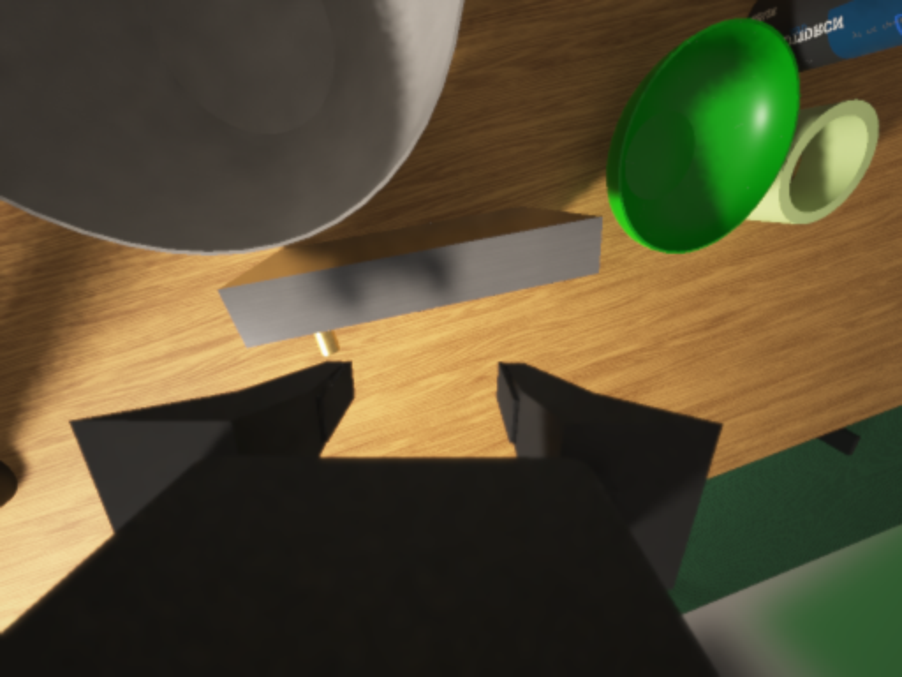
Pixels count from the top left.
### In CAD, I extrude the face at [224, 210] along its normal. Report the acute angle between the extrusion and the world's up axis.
65 deg.

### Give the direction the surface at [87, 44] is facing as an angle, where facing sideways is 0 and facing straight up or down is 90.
35 deg.

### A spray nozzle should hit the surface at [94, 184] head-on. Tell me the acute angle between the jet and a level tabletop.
21 deg.

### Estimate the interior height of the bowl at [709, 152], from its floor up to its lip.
1.9 inches.

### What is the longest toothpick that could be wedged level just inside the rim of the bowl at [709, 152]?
6.0 inches.

